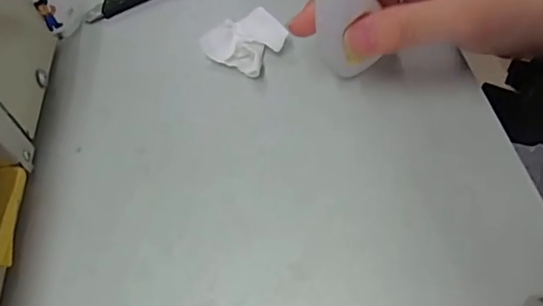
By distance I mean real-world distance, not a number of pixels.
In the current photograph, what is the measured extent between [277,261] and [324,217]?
1.15 inches

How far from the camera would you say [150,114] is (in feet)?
0.869

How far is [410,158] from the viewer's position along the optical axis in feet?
0.745

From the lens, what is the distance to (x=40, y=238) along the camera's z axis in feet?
0.730

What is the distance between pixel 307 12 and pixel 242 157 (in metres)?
0.077

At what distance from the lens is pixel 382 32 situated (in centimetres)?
23.0

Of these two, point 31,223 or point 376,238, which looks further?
point 31,223

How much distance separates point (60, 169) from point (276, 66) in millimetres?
126

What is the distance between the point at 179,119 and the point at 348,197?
0.101 metres

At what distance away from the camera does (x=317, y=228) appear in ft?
0.696

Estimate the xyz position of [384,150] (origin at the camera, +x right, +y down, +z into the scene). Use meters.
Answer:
(0.054, -0.001, 0.230)

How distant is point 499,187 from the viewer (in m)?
0.209

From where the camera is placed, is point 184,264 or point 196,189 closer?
point 184,264

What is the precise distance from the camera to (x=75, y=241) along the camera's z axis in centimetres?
22.0

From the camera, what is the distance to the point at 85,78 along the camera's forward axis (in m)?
0.289

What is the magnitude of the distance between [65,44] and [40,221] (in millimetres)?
134

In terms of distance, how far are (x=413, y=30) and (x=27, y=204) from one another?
0.200 m

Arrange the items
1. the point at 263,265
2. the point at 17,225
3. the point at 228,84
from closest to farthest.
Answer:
the point at 263,265
the point at 17,225
the point at 228,84

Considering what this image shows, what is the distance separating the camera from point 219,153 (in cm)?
24.5

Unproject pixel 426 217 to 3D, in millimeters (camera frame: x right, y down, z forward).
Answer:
(66, 27, 208)

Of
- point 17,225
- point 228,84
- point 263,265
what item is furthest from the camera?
point 228,84

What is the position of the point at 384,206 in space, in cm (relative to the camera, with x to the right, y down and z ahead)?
(5.0, 2.3, 21.4)

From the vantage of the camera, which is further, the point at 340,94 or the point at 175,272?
the point at 340,94
